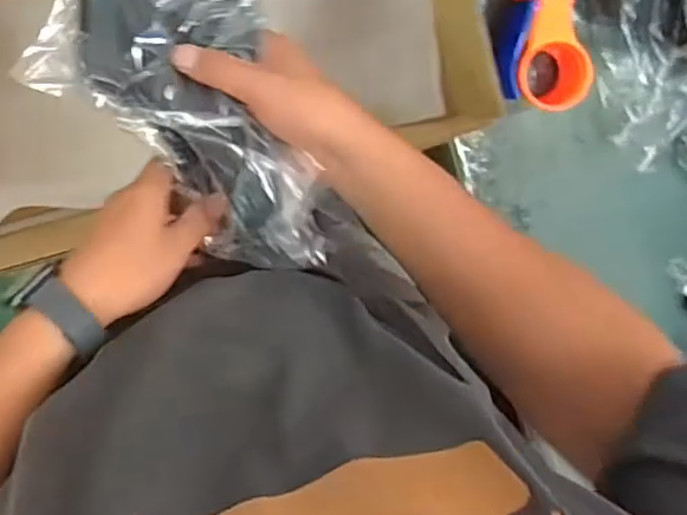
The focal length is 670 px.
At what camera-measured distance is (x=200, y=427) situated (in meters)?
0.323

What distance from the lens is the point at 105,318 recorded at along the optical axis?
0.412 m

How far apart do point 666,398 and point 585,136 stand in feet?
1.735

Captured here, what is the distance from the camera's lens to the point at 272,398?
1.122 ft

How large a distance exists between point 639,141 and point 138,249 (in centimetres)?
63.4

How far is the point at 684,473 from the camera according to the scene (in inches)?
14.50

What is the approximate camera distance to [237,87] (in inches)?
17.89

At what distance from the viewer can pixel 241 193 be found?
0.459 m

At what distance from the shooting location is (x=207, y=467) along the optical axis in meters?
0.301

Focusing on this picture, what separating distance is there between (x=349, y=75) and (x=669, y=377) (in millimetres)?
459

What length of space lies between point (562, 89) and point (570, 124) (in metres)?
0.060

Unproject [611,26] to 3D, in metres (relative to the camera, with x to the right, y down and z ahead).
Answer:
(0.305, -0.272, 0.813)

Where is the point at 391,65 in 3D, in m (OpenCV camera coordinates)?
(0.048, -0.202, 0.700)

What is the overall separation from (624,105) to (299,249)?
50.1 centimetres

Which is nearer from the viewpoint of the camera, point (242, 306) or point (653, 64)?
point (242, 306)

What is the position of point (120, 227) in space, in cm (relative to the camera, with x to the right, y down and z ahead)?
(-15.1, -2.0, 43.8)

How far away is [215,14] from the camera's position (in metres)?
0.455

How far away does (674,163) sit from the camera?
88.7 cm

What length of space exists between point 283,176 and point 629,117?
0.526m
